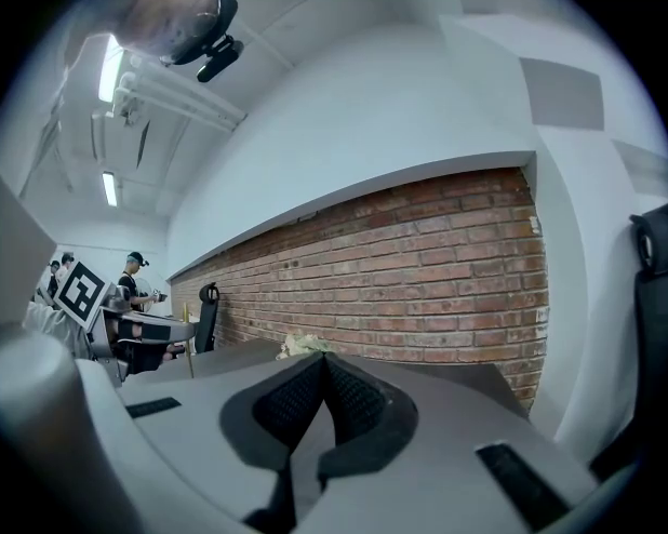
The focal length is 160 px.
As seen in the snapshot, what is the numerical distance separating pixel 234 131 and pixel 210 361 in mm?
2000

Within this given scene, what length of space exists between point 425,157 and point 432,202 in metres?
0.166

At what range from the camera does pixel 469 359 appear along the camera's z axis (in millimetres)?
413

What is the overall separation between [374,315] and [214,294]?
4.381 feet

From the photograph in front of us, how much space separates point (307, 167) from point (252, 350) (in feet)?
2.995

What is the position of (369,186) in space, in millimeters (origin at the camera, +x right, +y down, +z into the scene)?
(128, -291, 551)

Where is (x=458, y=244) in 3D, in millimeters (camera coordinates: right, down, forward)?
(421, -76, 473)

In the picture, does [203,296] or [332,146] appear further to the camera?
[203,296]

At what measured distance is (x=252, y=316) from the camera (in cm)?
98.7

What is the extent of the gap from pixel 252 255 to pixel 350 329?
802 millimetres

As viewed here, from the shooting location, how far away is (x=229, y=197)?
3.374 ft

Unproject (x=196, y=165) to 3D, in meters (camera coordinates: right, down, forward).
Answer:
(-2.260, -1.691, 1.944)

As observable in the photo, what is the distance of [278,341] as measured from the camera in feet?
2.791

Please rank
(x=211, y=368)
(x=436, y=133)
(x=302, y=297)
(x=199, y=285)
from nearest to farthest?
(x=436, y=133) → (x=211, y=368) → (x=302, y=297) → (x=199, y=285)

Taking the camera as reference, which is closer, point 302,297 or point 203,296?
point 302,297

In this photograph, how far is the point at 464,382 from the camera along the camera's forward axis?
1.083ft

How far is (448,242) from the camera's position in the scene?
49.2 centimetres

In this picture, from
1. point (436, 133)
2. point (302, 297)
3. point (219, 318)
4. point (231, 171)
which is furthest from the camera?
point (219, 318)

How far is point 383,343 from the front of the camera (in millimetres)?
573

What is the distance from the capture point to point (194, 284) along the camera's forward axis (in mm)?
1744

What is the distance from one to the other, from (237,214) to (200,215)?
0.913 m

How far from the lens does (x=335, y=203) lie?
2.205 ft
